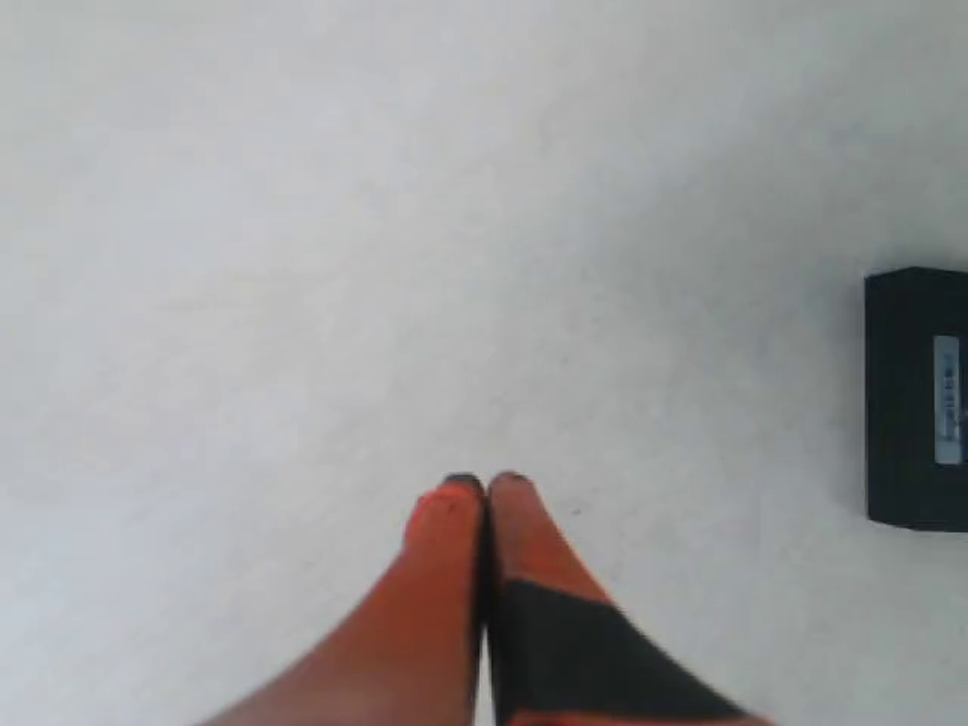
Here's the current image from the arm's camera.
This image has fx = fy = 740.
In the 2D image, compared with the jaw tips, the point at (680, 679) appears lower.
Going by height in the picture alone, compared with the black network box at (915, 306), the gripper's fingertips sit lower.
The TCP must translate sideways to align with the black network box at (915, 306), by 139 millimetres right.
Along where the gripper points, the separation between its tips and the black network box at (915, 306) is 130 millimetres.
